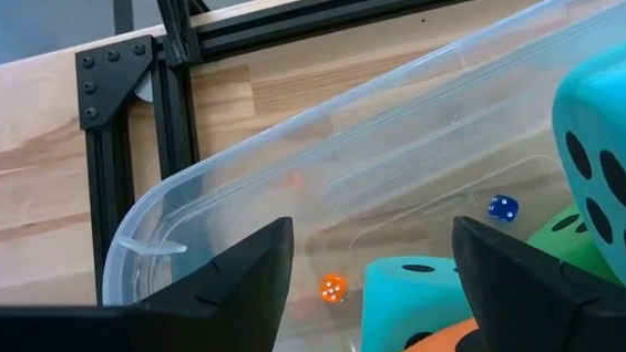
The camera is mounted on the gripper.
After a horizontal flip of the image, would the small orange die located at <334, 287> sit on the right side of the small purple die located at <503, 207>?
A) yes
B) no
Answer:
A)
Is the small purple die located at <503, 207> closer to the image's left edge than to its right edge?
A) yes
B) no
Answer:
B)
